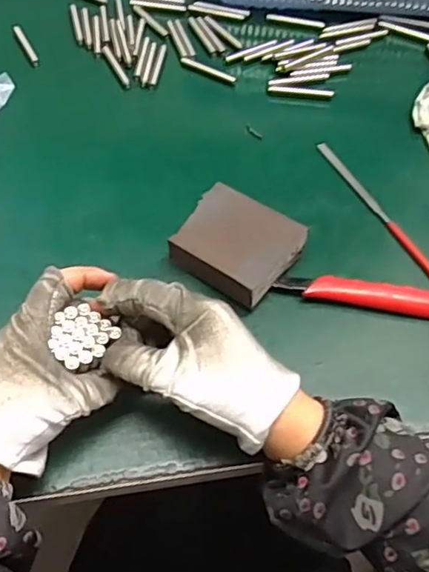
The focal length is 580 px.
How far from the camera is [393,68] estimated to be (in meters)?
0.57

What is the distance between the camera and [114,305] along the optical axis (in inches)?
13.18

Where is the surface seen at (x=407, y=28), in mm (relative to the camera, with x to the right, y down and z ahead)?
(192, -257, 603)

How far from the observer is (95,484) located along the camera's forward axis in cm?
34.4

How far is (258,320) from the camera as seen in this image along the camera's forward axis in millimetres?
416

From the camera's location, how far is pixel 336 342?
40.7 centimetres

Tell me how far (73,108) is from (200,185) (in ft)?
0.48

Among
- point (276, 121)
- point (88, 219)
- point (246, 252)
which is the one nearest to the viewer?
point (246, 252)

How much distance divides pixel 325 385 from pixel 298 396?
0.230 feet

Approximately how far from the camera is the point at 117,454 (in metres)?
0.35

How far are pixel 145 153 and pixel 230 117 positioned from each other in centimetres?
8.7

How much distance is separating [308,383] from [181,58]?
13.58 inches

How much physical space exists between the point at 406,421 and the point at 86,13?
49.5 cm

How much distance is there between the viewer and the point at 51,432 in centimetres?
31.8

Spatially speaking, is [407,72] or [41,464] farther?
[407,72]

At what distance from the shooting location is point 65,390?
1.052 feet

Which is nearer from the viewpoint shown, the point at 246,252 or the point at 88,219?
the point at 246,252

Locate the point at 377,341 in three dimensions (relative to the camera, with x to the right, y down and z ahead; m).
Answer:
(0.111, 0.038, 0.407)

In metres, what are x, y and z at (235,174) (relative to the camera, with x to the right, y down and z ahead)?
(0.017, -0.093, 0.494)

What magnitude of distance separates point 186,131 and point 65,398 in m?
0.28

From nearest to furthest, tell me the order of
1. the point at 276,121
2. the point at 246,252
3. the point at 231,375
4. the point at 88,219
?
the point at 231,375 < the point at 246,252 < the point at 88,219 < the point at 276,121

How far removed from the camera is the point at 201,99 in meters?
0.54
